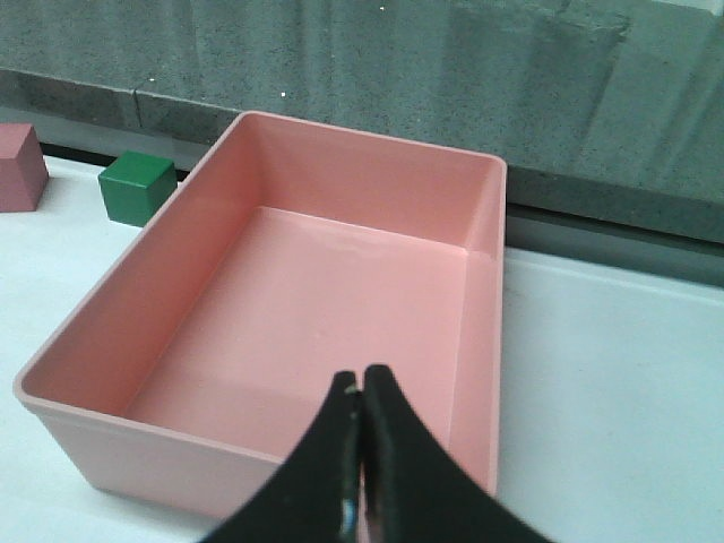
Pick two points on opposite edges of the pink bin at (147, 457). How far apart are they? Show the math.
True size: about 24.6 cm
Edges: (73, 311), (501, 323)
Apparent size = sqrt((501 - 73)^2 + (323 - 311)^2) = 428 px
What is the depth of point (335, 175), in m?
0.511
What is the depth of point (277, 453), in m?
0.352
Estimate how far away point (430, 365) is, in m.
0.417
